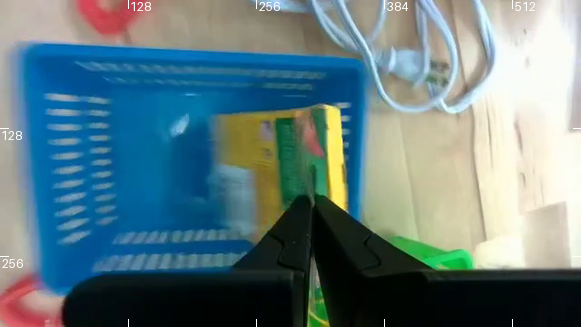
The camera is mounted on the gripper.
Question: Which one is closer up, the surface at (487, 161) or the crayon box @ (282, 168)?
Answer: The crayon box @ (282, 168)

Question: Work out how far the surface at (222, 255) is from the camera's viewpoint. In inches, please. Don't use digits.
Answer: Seven inches

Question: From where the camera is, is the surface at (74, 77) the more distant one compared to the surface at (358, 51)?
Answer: No

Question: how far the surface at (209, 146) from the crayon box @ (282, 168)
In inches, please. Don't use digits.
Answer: Three inches

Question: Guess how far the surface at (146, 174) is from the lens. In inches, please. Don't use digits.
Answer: Seven inches

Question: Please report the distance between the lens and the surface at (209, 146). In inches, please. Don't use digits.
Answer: Eight inches

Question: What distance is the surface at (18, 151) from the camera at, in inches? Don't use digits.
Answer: Seven inches

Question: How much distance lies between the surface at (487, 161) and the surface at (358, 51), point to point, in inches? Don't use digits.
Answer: Five inches

